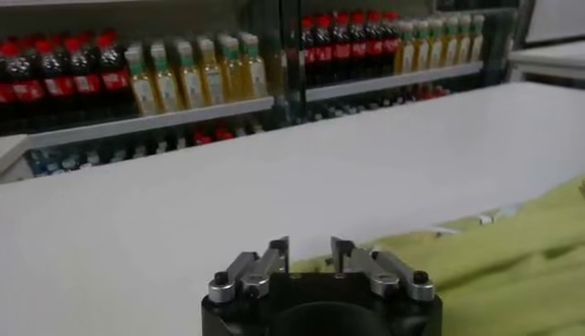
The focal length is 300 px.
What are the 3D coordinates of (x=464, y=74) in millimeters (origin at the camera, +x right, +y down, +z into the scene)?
(754, -430, 1310)

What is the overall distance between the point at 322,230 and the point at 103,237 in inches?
9.18

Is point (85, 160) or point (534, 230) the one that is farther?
point (85, 160)

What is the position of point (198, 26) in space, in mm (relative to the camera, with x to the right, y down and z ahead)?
(-358, -559, 1143)

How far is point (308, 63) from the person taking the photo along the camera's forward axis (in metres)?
1.06

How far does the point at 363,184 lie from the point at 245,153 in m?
0.20

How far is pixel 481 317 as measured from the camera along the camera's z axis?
0.20m

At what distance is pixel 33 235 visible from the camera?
1.090 feet

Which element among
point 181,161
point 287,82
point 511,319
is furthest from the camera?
point 287,82

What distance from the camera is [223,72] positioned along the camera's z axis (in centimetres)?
97.9

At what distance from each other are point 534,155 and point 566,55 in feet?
3.18

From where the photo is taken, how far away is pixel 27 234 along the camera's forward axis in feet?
1.10

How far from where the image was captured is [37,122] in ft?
2.78

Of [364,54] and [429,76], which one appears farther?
[429,76]

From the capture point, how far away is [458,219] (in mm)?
301

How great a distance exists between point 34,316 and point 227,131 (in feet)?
3.15

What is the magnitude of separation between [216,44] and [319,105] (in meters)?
0.52

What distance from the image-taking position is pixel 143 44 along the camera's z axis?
1.05 meters

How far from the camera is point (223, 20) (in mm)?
1160

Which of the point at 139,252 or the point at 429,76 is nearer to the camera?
the point at 139,252

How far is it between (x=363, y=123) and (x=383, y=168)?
172mm

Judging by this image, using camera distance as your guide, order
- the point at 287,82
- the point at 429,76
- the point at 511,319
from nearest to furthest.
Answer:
the point at 511,319 < the point at 287,82 < the point at 429,76

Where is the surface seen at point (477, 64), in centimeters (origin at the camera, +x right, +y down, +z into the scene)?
(80.6, -47.2, 130.3)
